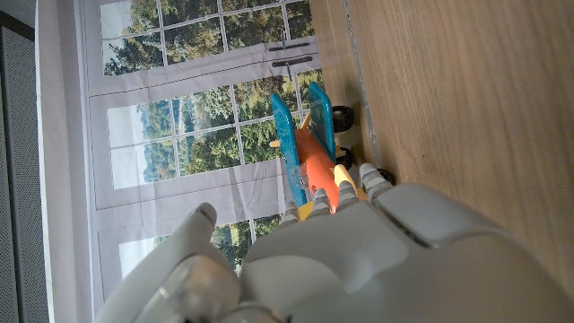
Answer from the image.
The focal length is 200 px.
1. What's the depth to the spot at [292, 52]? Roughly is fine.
622mm
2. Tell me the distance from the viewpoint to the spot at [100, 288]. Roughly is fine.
584mm
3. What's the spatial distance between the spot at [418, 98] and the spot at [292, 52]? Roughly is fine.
502mm
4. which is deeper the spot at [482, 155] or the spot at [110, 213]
The spot at [110, 213]
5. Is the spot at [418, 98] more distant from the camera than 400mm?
No
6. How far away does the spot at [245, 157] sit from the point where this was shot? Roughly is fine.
603mm
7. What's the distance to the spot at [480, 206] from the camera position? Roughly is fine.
158mm
